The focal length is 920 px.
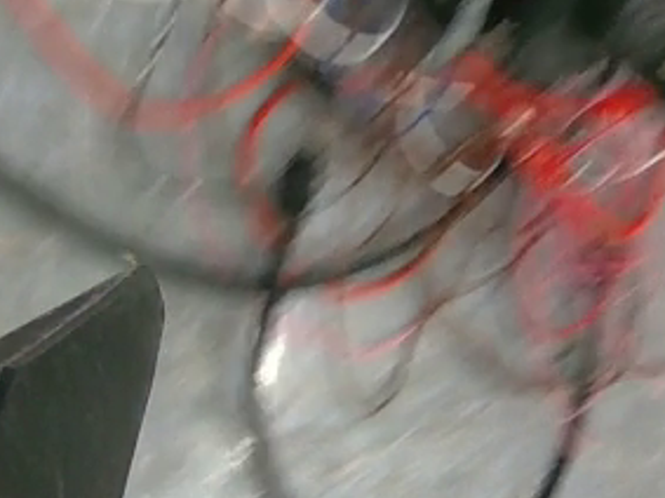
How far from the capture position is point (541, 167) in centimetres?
45.8

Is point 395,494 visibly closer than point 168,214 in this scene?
No

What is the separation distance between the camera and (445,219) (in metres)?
0.41

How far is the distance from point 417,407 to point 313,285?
0.08 metres

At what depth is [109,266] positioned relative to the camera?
0.32 metres

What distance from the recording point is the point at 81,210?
314 mm

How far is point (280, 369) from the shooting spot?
365 mm

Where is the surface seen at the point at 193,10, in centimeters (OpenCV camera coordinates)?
(-5.0, -8.7, 33.6)

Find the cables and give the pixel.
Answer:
[309,29]

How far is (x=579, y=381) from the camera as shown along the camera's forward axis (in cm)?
48.5

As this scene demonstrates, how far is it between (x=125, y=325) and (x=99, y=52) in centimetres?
20.2

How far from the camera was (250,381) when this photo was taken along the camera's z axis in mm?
356

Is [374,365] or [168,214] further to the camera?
[374,365]

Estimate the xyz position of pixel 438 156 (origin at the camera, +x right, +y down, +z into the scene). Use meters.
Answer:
(0.047, -0.041, 0.406)

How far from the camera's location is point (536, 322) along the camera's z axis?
1.516 ft

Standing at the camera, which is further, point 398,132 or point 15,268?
point 398,132

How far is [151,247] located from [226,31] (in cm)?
8.4

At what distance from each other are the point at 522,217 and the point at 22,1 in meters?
0.25
